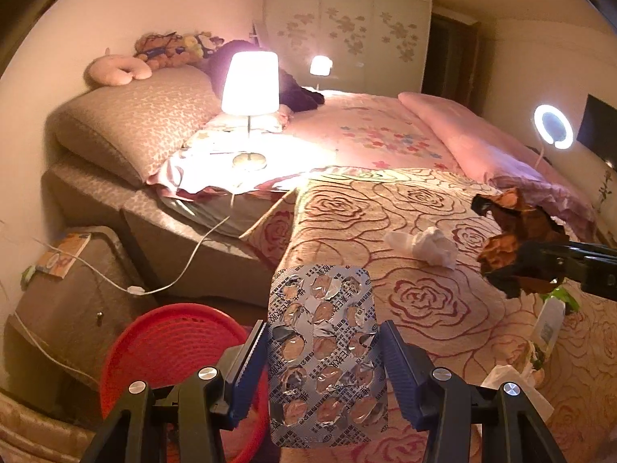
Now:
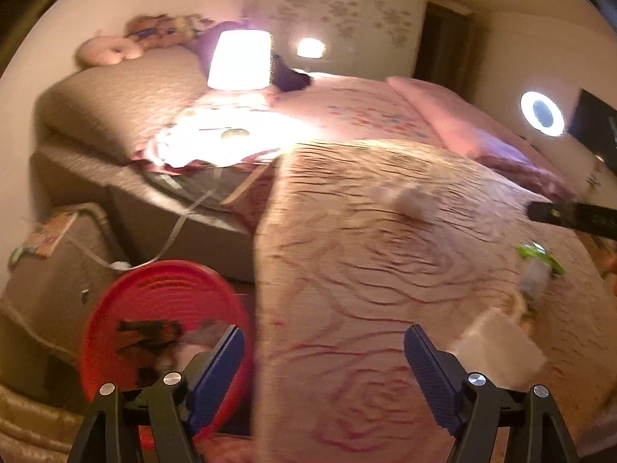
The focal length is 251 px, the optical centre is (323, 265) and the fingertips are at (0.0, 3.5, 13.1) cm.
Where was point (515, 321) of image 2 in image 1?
[528, 369]
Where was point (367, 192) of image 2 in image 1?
[385, 237]
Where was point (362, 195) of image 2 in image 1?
[380, 241]
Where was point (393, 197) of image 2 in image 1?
[411, 244]
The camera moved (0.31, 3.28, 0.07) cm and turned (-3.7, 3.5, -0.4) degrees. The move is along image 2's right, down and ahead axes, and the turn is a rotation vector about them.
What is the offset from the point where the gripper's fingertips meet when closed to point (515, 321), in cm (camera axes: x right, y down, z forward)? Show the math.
In image 1: (528, 369)
Lens distortion: too large to triangulate
Estimated depth ~ 15.4 cm
Right of the camera ~ 15.5 cm
Down from the camera ~ 4.5 cm
From the fingertips = (right, down, depth) - fingertips = (15.5, 4.5, 15.4) - (0.0, 3.5, 13.1) = (15.5, 1.0, 2.3) cm
Between the fingers? no
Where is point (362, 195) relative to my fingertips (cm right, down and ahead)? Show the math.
In image 1: (380, 241)
Lens distortion: too large to triangulate
Estimated depth ~ 26.0 cm
Right of the camera ~ 4.2 cm
Down from the camera ~ -7.5 cm
From the fingertips = (right, down, depth) - fingertips = (4.2, -7.5, 26.0) - (0.0, 3.5, 13.1) = (4.2, -11.0, 12.9) cm
Between the fingers? no
